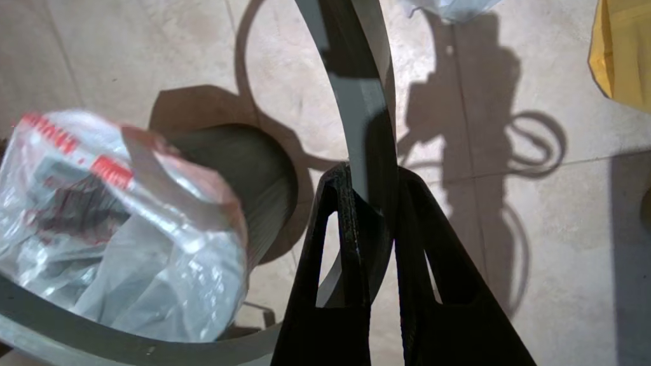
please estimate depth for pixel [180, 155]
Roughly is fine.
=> 39cm
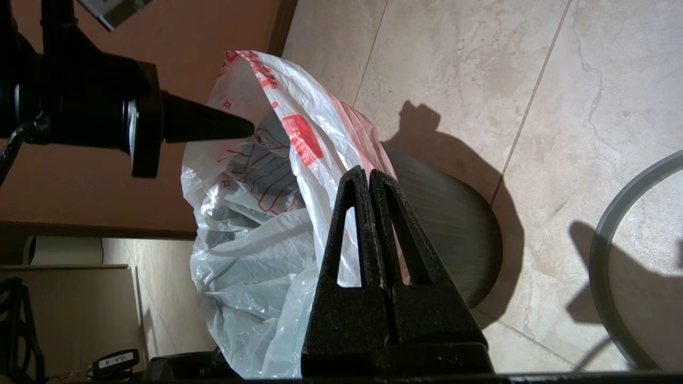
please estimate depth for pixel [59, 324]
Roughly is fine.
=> 135cm
